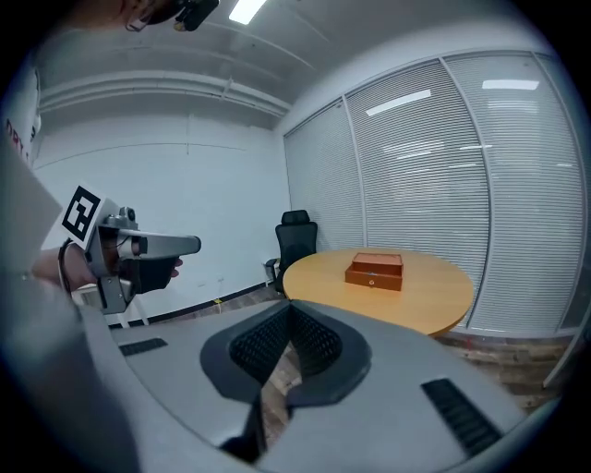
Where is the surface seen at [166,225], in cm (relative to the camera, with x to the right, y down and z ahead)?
(-150.1, -9.5, 128.9)

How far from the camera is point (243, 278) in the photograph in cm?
190.9

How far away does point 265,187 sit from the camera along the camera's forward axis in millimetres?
2044

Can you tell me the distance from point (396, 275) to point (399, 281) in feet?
0.404

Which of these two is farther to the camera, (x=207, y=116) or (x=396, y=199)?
(x=207, y=116)

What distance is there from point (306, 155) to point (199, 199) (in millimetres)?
1485

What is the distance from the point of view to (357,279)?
557 mm

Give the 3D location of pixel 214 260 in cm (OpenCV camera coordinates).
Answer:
(-104.8, 34.0, 165.6)

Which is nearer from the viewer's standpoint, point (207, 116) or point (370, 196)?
point (370, 196)

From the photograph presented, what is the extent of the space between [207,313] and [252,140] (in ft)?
8.251

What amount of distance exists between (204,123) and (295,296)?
7.648ft

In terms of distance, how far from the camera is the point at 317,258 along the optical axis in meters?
1.015

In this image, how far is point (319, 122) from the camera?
146.2 centimetres

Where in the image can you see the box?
(375, 271)

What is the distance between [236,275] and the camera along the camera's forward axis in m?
1.849

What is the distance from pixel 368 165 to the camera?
1157mm

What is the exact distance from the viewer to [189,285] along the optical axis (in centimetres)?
145.6
